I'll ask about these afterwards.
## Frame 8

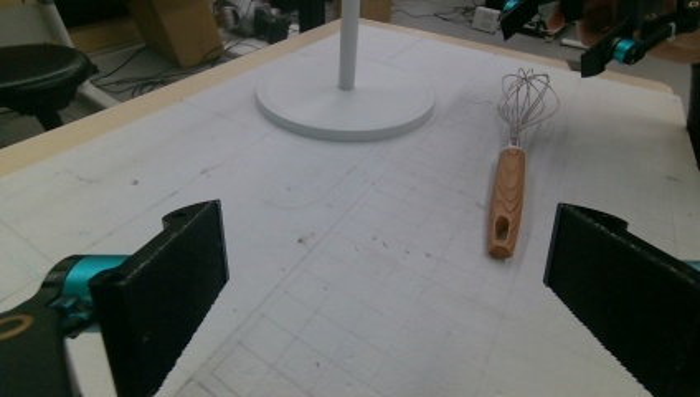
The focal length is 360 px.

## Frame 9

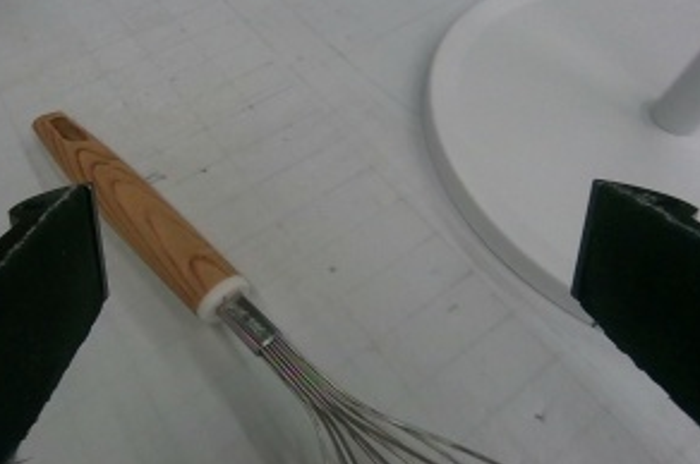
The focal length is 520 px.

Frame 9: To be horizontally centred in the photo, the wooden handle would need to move right.
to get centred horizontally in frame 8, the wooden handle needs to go left.
